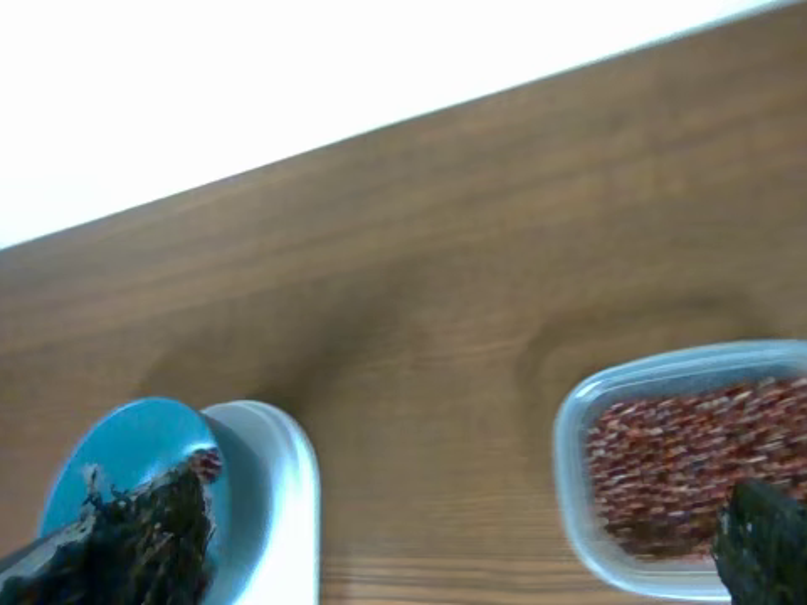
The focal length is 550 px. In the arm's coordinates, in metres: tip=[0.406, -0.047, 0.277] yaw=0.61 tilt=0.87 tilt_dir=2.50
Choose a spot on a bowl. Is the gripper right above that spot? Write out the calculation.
Bowl: at (703, 368)
Spot straight below the gripper: (616, 517)
Offset right in the image ≈ 0.055 m
Offset up in the image ≈ 0.075 m
Image right, in the arm's axes = (cos(yaw), sin(yaw)) = (cos(0.61), sin(0.61)) = (0.820, 0.573)
Image up, in the arm's axes = (-sin(yaw), cos(yaw)) = (-0.573, 0.820)
Move = offset right * image right + offset up * image up = 0.055 * (0.820, 0.573) + 0.075 * (-0.573, 0.820) = (0.002, 0.093) m
Goal = tip + move = (0.406, -0.047) + (0.002, 0.093) = (0.408, 0.046) m
Distance to move = sqrt(0.002^2 + 0.093^2) = 0.093 m
Lined up (within 0.02 m)? 0.093 >= 0.02, so no
